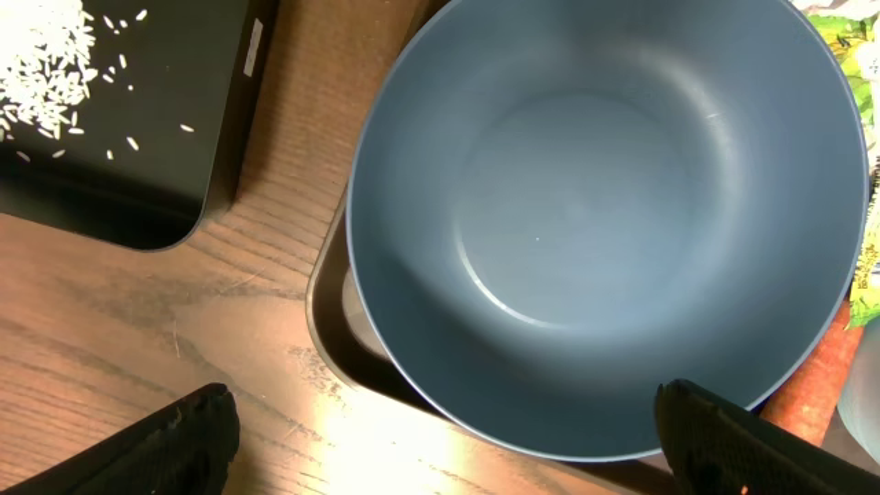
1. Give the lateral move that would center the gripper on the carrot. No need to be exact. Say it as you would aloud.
right by eighteen centimetres
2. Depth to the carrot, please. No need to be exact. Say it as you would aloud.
twenty-two centimetres
